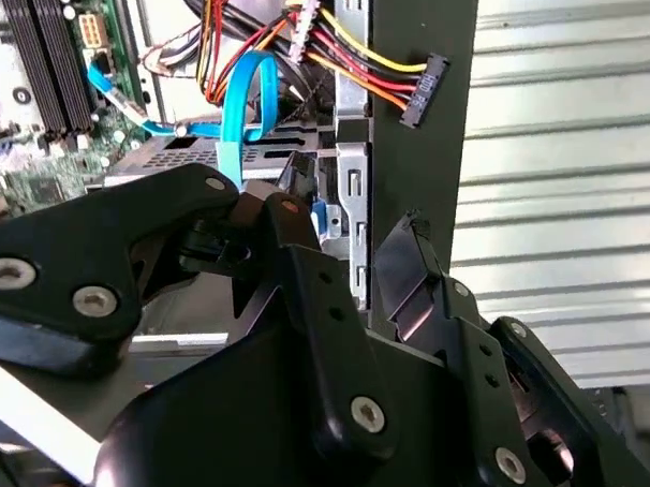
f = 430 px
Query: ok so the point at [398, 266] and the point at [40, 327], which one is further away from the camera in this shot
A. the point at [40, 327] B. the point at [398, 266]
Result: B. the point at [398, 266]
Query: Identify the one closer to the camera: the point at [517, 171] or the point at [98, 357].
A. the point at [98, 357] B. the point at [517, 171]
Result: A. the point at [98, 357]
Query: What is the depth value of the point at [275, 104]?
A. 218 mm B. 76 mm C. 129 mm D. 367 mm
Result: A. 218 mm
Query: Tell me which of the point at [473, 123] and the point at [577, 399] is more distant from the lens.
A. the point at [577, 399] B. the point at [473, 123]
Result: B. the point at [473, 123]
